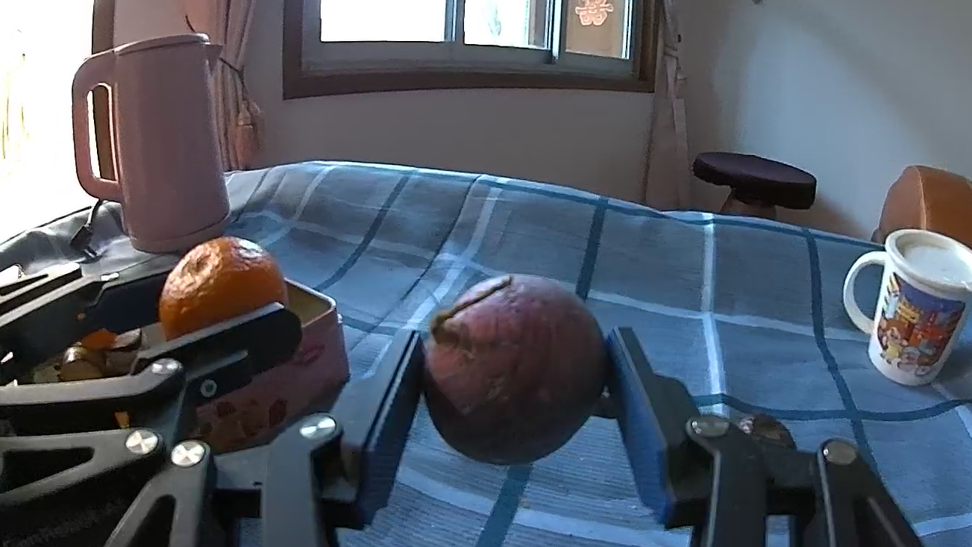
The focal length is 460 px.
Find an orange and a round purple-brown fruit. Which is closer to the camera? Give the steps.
Orange: at (224, 278), depth ≈ 11.7 cm
Round purple-brown fruit: at (518, 356), depth ≈ 9.5 cm
Depths: 9.5 < 11.7
Answer: round purple-brown fruit
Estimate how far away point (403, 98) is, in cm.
137.4
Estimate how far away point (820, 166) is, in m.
1.99
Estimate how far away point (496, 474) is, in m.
0.20
